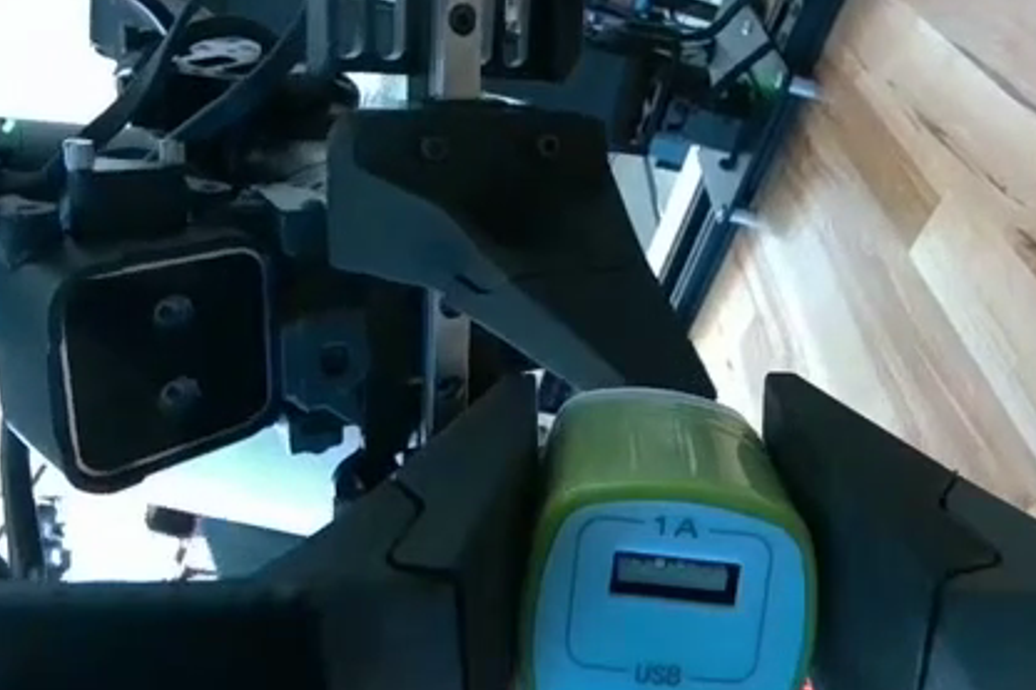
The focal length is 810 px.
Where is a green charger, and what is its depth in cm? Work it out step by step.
Location: (658, 546)
Edge pixels: (531, 551), (813, 551)
Size in pixels = 813 - 531 = 282 px
Actual size ≈ 2.6 cm
Distance from the camera = focal length * actual size / size in pixels = 810 * 2.6 / 282 = 7.5 cm
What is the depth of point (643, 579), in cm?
7.4
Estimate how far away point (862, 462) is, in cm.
7.8
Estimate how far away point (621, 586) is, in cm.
7.4
